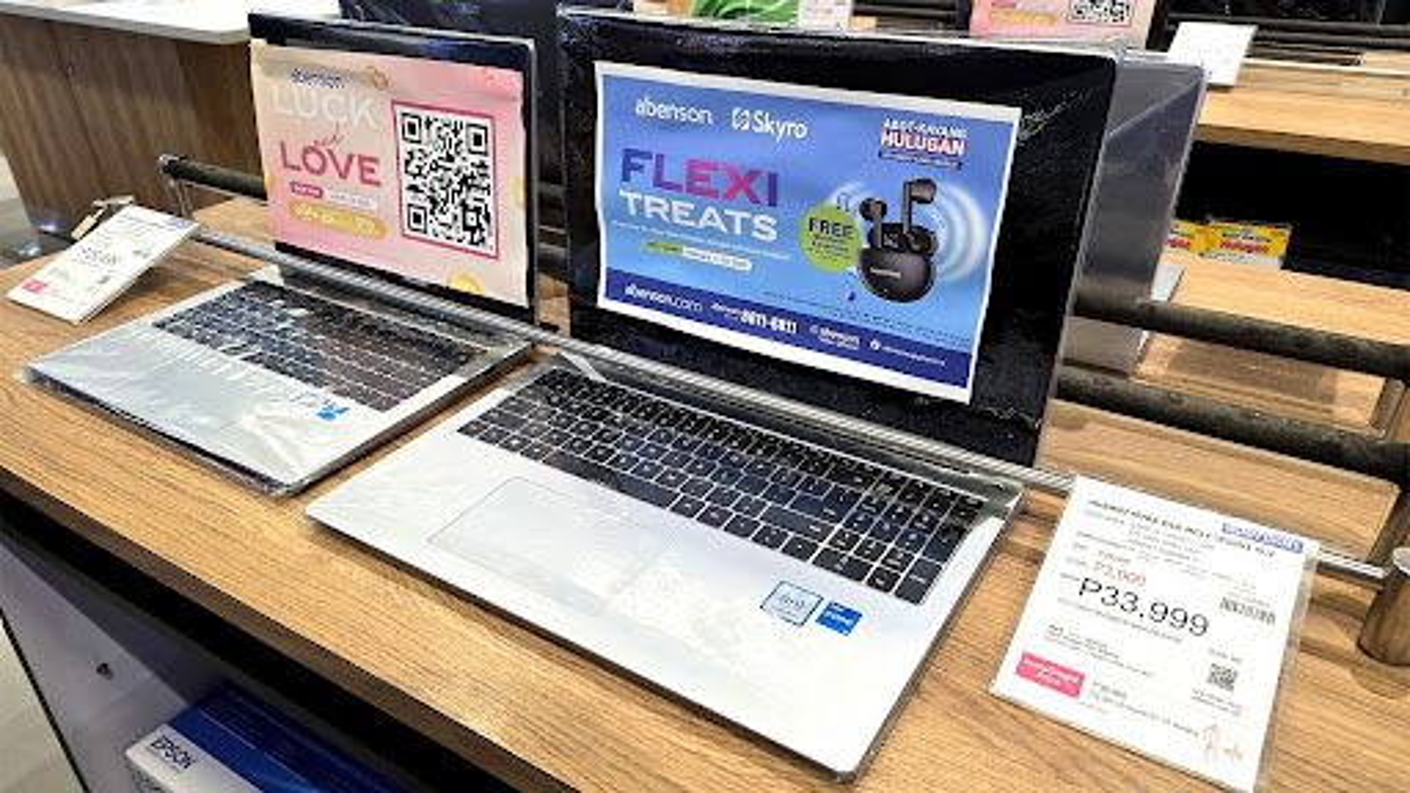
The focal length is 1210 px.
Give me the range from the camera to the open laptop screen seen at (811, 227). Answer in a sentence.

Relative to the camera, the open laptop screen seen at (811, 227) sits at a depth of 72.8 cm.

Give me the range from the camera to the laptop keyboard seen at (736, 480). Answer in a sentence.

Relative to the camera, the laptop keyboard seen at (736, 480) sits at a depth of 73.1 cm.

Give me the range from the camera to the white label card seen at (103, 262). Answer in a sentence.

Relative to the camera, the white label card seen at (103, 262) sits at a depth of 100.0 cm.

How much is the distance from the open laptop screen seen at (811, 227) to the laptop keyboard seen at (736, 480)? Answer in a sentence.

As the crow flies, the open laptop screen seen at (811, 227) to the laptop keyboard seen at (736, 480) is 15.9 cm.

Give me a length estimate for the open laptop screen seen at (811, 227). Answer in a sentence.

Measured end to end, the open laptop screen seen at (811, 227) is approximately 30.6 cm.

